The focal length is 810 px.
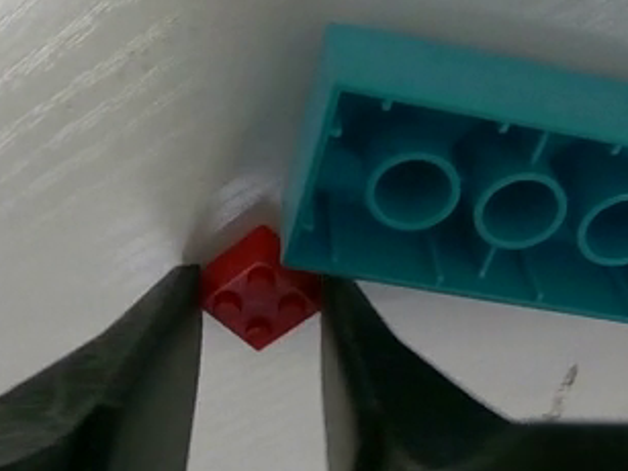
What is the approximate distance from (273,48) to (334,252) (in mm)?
33

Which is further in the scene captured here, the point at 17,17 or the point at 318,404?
the point at 318,404

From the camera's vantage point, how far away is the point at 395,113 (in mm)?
113

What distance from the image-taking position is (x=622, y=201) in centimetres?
12.1

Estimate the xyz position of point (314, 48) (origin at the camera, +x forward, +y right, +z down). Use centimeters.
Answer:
(12.2, 0.0, -2.9)

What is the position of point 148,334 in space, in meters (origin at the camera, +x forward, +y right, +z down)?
(0.107, -0.022, 0.013)

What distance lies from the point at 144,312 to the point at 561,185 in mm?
62

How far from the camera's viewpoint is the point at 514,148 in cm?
11.3

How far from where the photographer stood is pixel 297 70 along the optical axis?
4.89 inches

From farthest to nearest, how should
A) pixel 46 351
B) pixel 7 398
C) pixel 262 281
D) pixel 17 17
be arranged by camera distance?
pixel 46 351, pixel 262 281, pixel 17 17, pixel 7 398

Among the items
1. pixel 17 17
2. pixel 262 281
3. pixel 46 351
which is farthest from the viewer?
pixel 46 351

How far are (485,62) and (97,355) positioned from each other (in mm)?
68

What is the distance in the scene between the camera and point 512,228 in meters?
0.119

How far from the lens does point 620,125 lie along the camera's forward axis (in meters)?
0.110

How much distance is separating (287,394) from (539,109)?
0.086m

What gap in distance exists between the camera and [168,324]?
0.113 m

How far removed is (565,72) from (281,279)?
58mm

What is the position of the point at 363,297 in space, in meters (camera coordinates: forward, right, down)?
(0.125, 0.008, 0.009)

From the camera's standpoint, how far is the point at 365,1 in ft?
0.386

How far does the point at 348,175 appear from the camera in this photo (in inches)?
4.70

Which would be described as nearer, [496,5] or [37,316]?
[496,5]

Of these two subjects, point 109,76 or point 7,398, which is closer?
point 7,398

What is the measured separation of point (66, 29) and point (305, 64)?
0.121 ft
